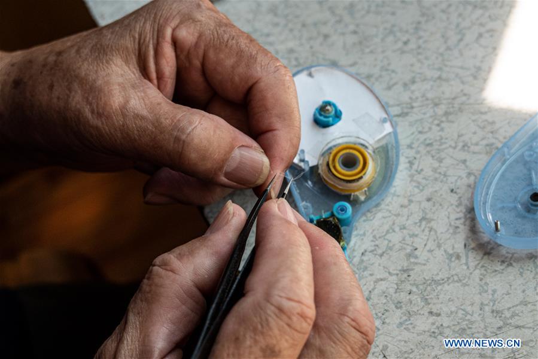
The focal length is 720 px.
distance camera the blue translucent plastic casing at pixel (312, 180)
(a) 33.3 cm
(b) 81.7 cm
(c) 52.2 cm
a
